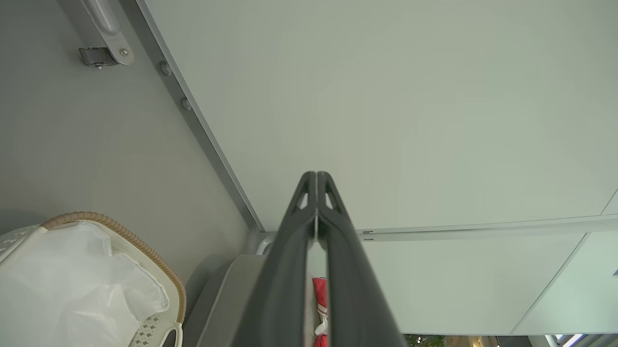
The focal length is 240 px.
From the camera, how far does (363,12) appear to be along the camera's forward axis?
45.7cm

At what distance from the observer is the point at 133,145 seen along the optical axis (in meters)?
0.52

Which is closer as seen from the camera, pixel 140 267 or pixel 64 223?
pixel 64 223

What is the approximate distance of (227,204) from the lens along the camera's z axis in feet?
2.80

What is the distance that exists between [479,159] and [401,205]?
26.0 cm

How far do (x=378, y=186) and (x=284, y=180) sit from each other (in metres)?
0.30

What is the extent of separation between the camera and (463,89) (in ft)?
1.69

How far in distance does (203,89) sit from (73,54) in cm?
25.6

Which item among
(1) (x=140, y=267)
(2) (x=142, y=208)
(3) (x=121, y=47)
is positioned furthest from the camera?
(2) (x=142, y=208)

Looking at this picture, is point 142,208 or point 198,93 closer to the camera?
point 142,208

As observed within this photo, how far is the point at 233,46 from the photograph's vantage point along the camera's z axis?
0.53 metres

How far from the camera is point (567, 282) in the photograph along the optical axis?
0.84 meters

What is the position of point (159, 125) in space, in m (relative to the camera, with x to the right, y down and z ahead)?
(-0.394, -0.102, 0.599)

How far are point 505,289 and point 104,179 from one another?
141.4cm

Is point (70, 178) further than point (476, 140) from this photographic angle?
No

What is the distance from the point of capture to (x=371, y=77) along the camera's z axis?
534mm

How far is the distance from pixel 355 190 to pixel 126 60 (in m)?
0.66

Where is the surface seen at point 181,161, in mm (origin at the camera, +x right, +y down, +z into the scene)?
(-368, -10, 662)

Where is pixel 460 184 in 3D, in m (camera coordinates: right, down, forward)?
(0.434, 0.059, 0.678)

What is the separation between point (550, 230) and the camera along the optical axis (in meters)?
0.70

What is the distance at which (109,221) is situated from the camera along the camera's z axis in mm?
321

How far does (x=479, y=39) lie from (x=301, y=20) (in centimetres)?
35.5

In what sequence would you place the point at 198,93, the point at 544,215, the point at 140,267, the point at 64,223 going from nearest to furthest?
the point at 64,223, the point at 140,267, the point at 198,93, the point at 544,215
